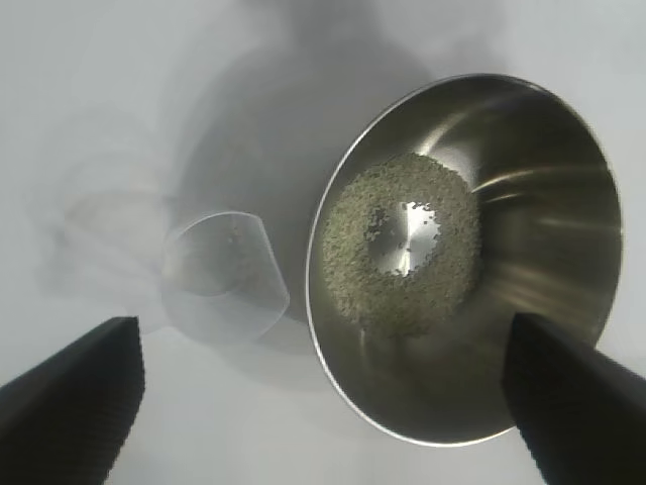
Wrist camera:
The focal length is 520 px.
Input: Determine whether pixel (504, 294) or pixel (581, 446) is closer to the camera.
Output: Pixel (581, 446)
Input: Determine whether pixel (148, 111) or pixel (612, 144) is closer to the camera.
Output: Pixel (148, 111)
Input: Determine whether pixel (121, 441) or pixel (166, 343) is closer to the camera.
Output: Pixel (121, 441)
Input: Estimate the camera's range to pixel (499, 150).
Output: About 34.2 cm
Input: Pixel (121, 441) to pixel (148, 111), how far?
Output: About 25.2 cm
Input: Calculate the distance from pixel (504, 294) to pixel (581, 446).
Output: About 29.0 cm
